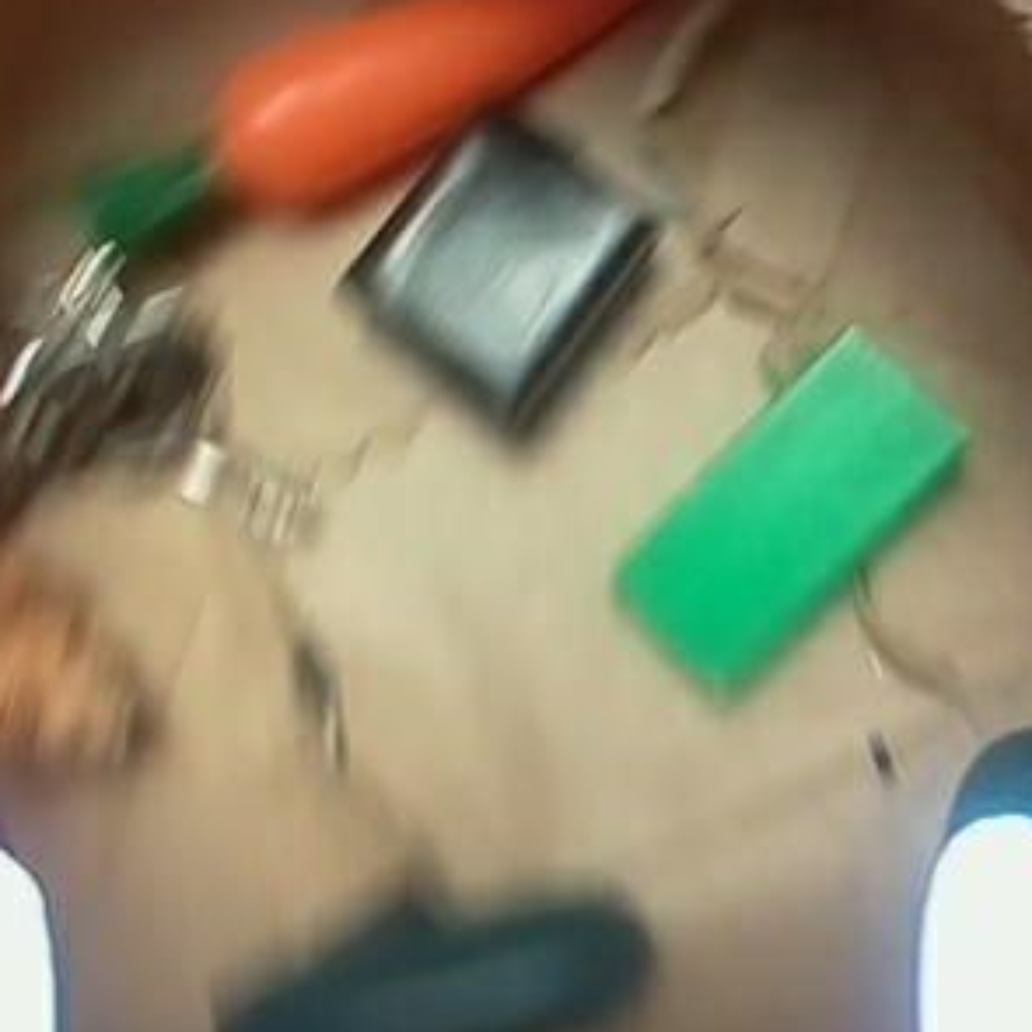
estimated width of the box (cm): 4.6
